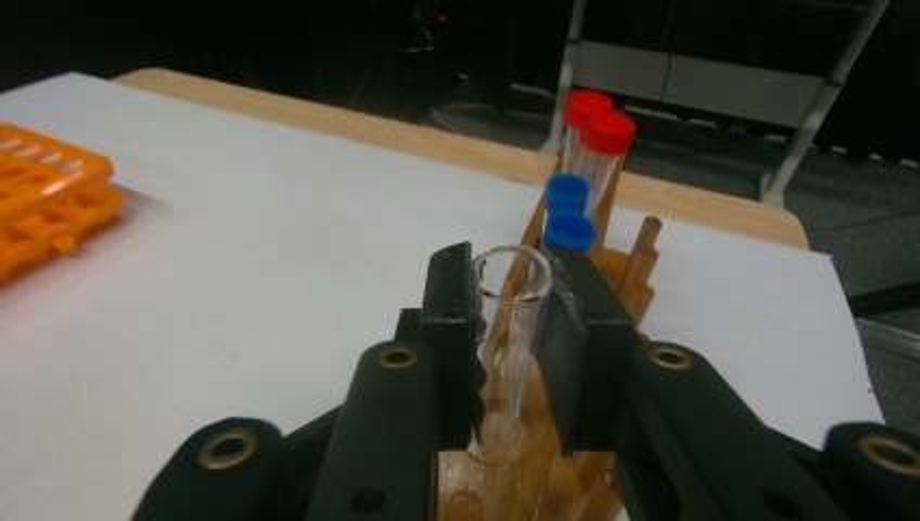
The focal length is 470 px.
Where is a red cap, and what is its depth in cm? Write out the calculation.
Pixel: (608, 133)
Edges: (589, 122), (630, 143)
Span in pixels = sqrt((630 - 589)^2 + (143 - 122)^2) = 46 px
Actual span: about 1.9 cm
Depth = focal length * actual span / span in pixels = 470 * 1.9 / 46 = 19.4 cm
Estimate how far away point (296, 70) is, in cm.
155.3
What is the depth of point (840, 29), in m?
1.453
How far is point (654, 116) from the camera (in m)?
2.003
